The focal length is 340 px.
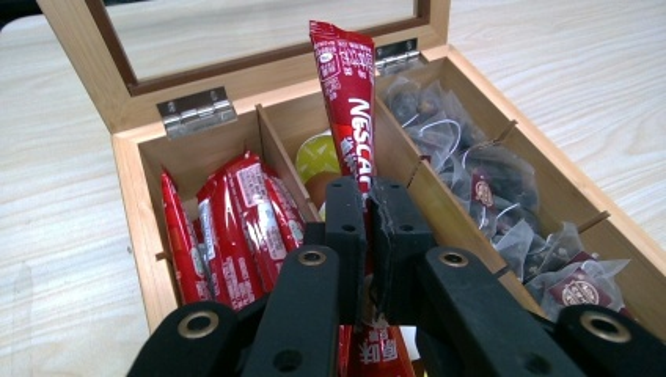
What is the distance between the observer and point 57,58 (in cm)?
31.5

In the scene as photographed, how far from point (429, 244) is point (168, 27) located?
386 mm

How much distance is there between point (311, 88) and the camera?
0.212m

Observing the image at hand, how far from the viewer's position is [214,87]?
19.4 centimetres

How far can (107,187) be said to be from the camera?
9.70 inches

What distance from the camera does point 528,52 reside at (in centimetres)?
37.7

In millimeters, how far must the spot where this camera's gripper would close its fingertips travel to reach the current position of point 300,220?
63

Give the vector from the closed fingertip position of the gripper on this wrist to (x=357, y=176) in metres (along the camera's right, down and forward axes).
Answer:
(-0.002, -0.011, -0.008)

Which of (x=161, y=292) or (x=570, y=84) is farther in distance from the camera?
(x=570, y=84)

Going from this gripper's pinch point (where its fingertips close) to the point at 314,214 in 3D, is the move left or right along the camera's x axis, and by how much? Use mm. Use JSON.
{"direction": "left", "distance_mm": 18}

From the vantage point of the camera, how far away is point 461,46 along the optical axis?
1.229 ft

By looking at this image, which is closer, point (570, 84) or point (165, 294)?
point (165, 294)

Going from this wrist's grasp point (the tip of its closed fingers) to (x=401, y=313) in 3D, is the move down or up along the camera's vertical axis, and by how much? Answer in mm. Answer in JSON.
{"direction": "down", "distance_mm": 23}

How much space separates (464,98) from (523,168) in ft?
0.220

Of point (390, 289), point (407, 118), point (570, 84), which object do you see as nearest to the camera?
point (390, 289)

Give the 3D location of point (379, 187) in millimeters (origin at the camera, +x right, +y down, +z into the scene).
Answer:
(13, 0, 100)

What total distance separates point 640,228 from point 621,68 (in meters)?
0.300

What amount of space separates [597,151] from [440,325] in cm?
32.6

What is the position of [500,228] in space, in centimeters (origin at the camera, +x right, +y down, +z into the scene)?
(9.5, 2.3, 19.4)

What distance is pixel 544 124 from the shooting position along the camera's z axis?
1.038 feet

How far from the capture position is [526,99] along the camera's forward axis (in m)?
0.335

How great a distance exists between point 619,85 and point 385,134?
0.316 meters

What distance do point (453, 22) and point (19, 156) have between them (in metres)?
0.439

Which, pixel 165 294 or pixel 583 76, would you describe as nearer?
pixel 165 294

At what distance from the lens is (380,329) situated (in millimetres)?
89

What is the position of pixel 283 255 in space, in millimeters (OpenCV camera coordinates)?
(-23, 30, 155)

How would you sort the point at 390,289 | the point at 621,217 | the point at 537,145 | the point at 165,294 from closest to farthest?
the point at 390,289 < the point at 165,294 < the point at 621,217 < the point at 537,145
